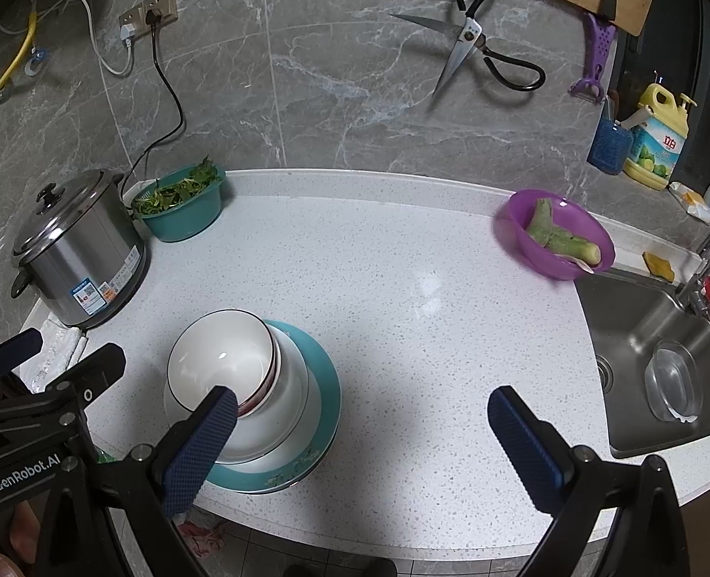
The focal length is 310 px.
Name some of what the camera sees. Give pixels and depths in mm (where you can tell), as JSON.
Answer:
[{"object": "peeled vegetable", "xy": [553, 234], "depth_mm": 447}, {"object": "sink", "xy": [659, 354]}]

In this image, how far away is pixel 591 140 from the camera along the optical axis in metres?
0.382

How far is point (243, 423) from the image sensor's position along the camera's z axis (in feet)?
0.774

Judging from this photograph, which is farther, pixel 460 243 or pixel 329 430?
pixel 460 243

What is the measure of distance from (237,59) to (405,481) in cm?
67.9

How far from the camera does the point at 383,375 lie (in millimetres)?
349

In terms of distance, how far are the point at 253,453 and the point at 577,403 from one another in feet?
1.279

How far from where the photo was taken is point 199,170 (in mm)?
557

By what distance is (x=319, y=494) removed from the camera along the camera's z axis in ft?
0.845

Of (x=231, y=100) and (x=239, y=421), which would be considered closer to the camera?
(x=239, y=421)

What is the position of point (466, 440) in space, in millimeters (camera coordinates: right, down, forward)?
(124, 167, 290)

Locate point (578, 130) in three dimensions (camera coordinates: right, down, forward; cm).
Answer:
(39.5, -28.9, 37.9)

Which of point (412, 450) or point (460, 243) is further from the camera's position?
point (460, 243)

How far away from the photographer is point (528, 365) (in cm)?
34.6

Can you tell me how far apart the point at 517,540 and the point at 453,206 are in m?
0.555

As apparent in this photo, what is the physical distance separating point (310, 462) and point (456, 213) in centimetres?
50.3

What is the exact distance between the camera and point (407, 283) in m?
0.447

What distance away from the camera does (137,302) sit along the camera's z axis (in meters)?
0.433
